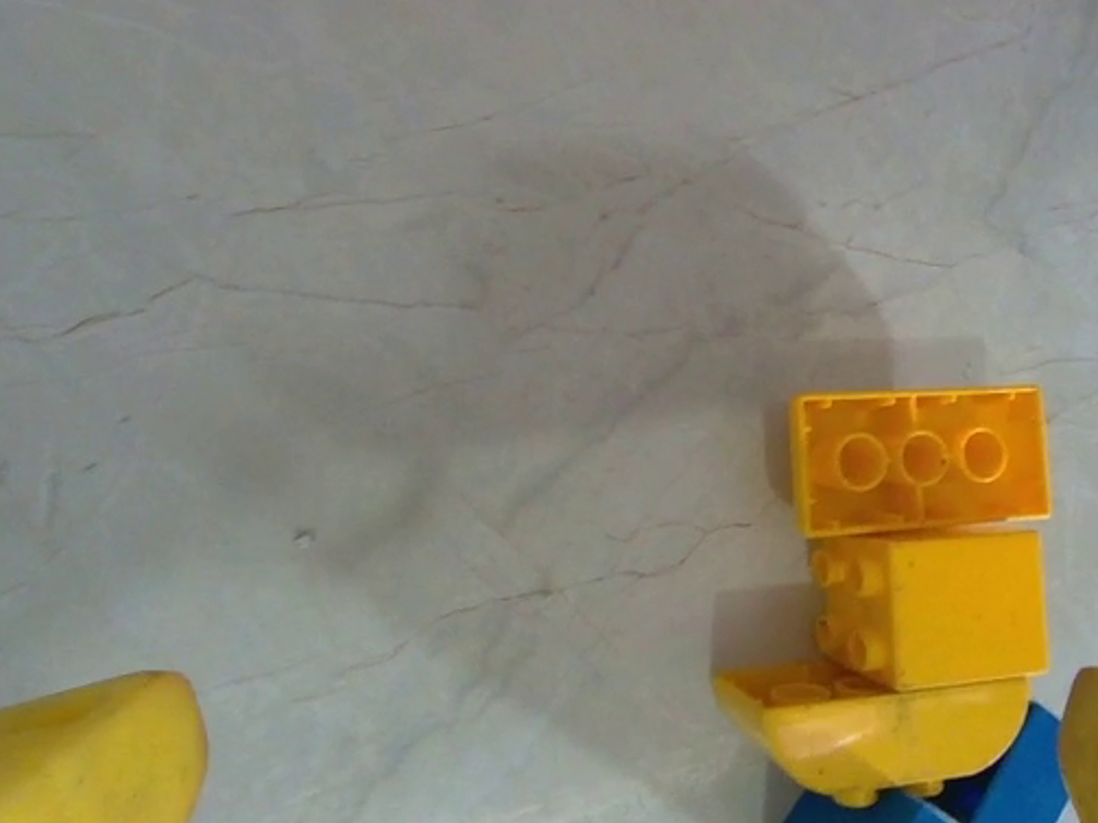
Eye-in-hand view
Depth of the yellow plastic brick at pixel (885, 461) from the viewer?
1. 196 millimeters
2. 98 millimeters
1
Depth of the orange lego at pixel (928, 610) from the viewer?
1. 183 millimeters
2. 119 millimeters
1
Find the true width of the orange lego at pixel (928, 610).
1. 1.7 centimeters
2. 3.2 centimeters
2
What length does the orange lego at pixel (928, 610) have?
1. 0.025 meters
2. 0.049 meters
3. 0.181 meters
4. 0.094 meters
2
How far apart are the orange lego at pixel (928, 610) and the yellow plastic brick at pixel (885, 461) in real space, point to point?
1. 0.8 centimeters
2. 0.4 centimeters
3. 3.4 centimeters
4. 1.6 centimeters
3
